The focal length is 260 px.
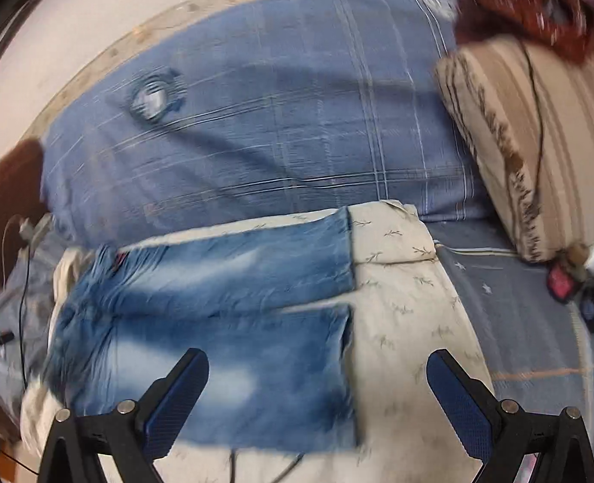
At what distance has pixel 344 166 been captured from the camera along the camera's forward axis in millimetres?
409

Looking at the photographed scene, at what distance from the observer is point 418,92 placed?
0.35 meters

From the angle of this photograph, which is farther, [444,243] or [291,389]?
[444,243]

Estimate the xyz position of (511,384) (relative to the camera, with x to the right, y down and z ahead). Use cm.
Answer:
(23.3, 14.9, 18.2)

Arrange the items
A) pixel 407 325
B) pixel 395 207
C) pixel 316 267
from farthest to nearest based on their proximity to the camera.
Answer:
pixel 395 207 → pixel 316 267 → pixel 407 325

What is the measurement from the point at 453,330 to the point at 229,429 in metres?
0.28

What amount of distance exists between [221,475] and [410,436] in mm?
202

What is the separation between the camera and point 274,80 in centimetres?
37.5

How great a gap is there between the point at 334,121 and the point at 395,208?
0.17 meters

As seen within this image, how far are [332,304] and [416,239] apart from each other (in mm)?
150

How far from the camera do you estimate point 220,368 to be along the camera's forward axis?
277 mm

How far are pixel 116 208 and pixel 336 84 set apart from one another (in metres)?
0.51

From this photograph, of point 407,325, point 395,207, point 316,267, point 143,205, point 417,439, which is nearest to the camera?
point 417,439

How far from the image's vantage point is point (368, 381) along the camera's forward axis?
237 millimetres

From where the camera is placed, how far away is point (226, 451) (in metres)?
0.20

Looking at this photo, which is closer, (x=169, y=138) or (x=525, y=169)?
(x=525, y=169)

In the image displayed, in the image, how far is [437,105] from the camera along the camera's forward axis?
34.9 cm

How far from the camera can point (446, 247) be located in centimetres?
34.4

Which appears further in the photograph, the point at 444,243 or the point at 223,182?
the point at 223,182

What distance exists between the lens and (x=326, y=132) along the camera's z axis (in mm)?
395

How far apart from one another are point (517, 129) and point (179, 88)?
0.52 metres

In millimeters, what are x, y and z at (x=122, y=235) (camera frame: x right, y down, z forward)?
(-407, -25, 518)

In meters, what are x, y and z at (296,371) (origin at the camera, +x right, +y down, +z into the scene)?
(-0.002, 0.135, 0.250)
